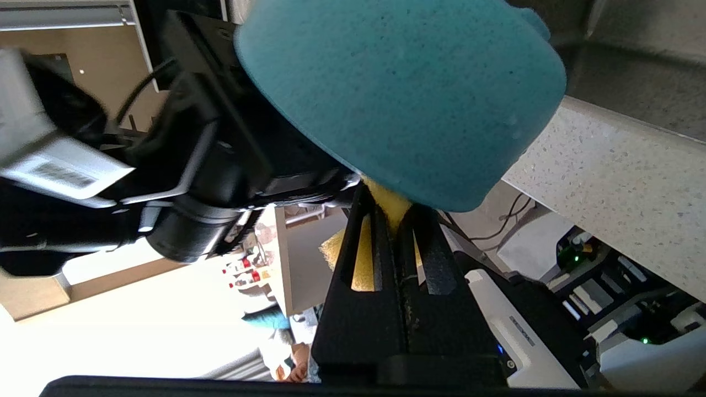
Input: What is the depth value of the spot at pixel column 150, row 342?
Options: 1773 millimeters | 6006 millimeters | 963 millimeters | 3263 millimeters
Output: 3263 millimeters
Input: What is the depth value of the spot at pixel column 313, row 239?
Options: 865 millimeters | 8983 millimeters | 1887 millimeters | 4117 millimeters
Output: 1887 millimeters
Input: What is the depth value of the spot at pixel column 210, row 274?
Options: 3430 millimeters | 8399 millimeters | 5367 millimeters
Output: 3430 millimeters
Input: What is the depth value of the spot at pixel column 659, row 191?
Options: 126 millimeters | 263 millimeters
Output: 263 millimeters
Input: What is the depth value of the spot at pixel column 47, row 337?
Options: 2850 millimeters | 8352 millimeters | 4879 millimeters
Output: 2850 millimeters
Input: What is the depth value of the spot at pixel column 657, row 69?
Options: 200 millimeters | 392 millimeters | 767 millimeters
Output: 392 millimeters
